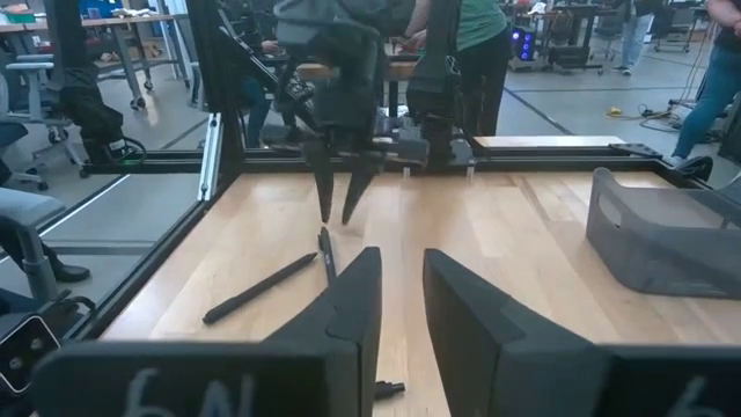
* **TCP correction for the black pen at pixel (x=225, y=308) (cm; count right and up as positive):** [-15, -16]
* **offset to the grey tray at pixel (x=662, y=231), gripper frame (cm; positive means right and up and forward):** [26, -8, 21]
